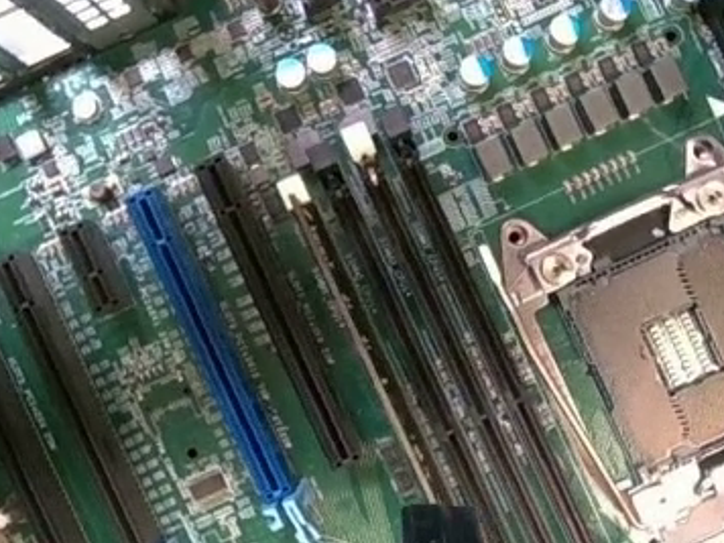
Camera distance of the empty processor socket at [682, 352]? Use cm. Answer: 22cm
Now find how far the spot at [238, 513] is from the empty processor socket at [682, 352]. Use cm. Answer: 13cm
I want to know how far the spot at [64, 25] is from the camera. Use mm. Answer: 203mm
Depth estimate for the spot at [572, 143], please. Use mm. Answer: 216mm
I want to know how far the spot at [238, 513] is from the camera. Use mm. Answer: 222mm
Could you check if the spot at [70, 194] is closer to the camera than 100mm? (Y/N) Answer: N
